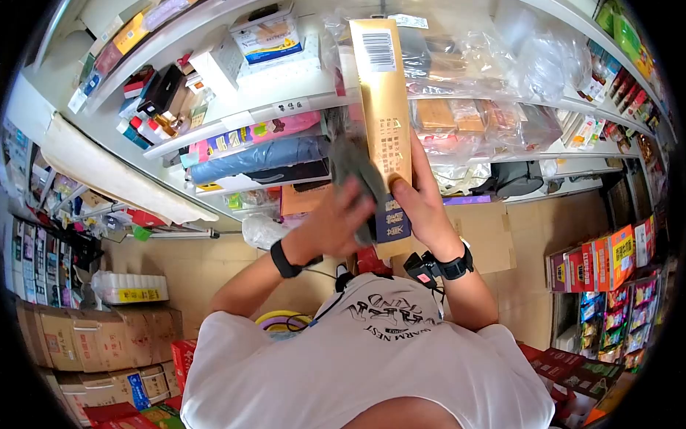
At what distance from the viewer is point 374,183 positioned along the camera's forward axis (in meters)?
0.20

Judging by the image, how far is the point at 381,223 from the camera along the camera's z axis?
25.3 centimetres

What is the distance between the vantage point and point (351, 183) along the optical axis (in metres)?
0.22

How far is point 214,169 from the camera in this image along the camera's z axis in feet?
2.01

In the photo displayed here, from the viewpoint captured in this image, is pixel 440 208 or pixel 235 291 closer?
pixel 440 208

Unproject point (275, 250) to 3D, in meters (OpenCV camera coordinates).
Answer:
(-0.108, 0.059, 0.350)

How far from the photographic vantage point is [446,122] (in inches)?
19.37

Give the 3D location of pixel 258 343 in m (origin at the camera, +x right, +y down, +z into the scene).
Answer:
(-0.116, 0.182, 0.263)

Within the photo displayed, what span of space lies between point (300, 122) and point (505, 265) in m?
1.12

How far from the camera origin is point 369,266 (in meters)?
1.14

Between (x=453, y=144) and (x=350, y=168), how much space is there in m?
0.58

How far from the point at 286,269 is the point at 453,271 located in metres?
0.25

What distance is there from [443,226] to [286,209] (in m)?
0.78

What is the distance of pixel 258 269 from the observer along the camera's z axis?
1.104 feet

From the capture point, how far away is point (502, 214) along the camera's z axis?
101.9 centimetres

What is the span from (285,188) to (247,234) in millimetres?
347

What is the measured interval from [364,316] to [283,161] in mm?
465

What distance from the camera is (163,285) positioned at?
1559mm

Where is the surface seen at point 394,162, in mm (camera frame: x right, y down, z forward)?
(52, -51, 217)
